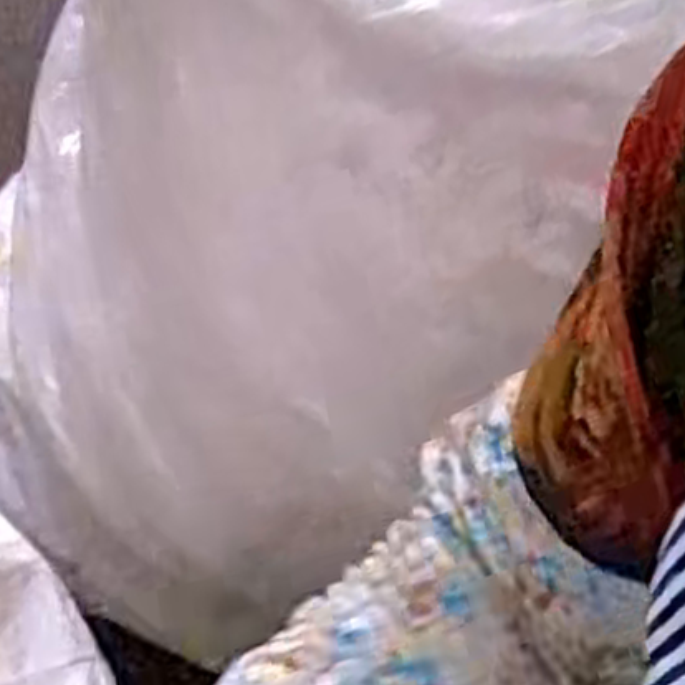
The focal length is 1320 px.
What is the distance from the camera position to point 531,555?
1.287 ft

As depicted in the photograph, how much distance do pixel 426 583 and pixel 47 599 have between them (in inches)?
7.38

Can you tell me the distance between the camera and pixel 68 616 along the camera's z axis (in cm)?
52.6

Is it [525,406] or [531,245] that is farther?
[531,245]

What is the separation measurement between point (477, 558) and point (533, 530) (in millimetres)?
27

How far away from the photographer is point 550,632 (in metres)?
0.401

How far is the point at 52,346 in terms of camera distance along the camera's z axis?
875 mm

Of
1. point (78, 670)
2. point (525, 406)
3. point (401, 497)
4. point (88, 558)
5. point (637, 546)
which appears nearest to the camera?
point (637, 546)

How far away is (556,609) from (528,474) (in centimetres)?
4.1

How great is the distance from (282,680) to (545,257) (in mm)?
235

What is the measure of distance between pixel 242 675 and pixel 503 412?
0.110 meters

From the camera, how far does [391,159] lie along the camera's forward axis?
588 mm

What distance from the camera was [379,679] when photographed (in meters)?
0.387

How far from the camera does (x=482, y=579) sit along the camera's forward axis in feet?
1.336

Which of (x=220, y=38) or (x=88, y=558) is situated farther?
(x=88, y=558)

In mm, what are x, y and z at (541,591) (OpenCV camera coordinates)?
(58, 72, 394)

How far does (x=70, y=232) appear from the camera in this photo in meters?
0.941

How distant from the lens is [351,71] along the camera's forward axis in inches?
22.73

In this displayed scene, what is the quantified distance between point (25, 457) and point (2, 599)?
399 mm

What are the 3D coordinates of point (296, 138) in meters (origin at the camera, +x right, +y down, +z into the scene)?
(-0.021, -0.093, 0.596)

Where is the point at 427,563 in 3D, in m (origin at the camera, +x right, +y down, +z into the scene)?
(0.026, 0.066, 0.410)

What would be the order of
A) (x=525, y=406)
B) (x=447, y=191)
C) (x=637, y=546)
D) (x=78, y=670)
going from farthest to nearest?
1. (x=447, y=191)
2. (x=78, y=670)
3. (x=525, y=406)
4. (x=637, y=546)

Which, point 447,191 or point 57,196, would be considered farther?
point 57,196
